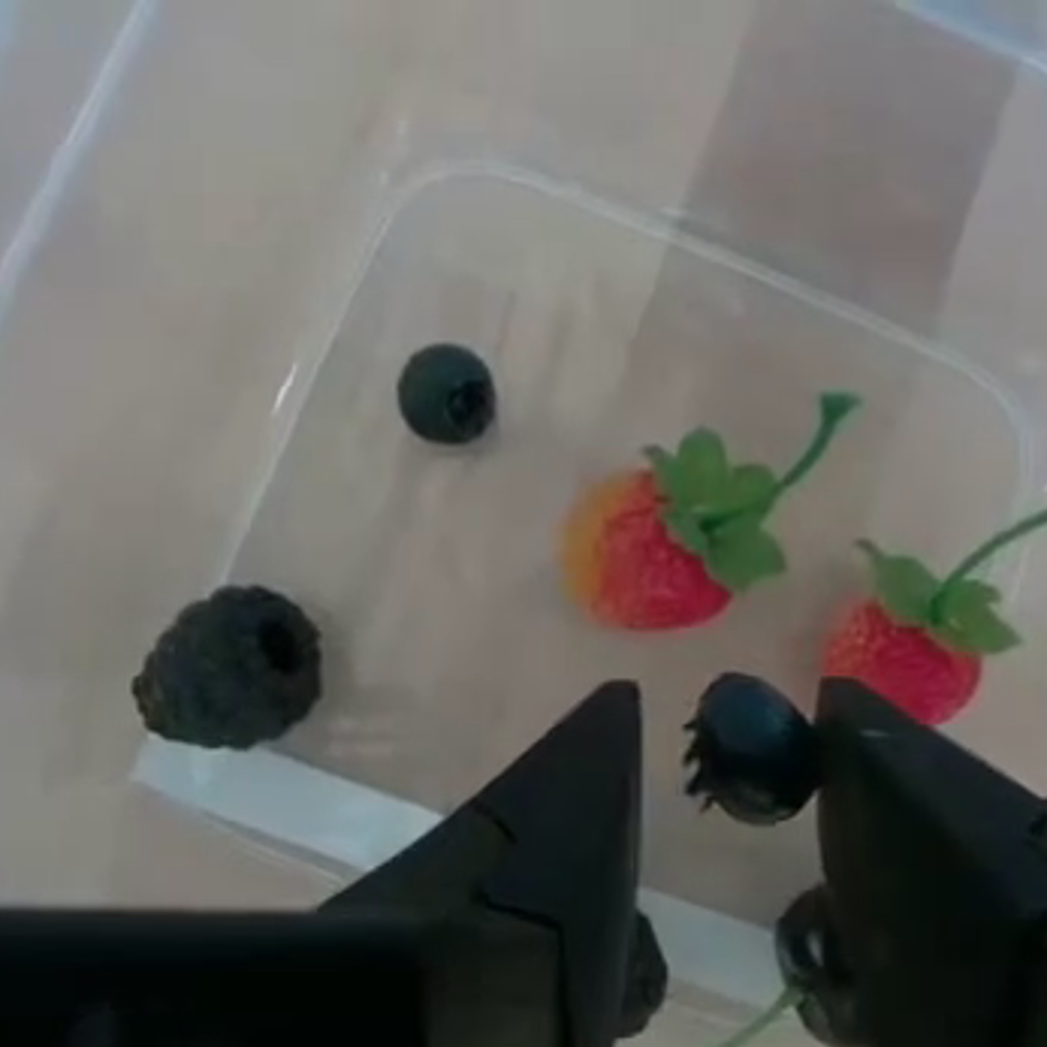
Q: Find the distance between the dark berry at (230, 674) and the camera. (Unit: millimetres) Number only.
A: 146
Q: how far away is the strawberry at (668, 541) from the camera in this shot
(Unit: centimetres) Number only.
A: 15.4
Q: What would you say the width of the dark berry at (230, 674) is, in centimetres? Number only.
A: 2.5
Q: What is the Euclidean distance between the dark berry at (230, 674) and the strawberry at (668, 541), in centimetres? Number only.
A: 6.9
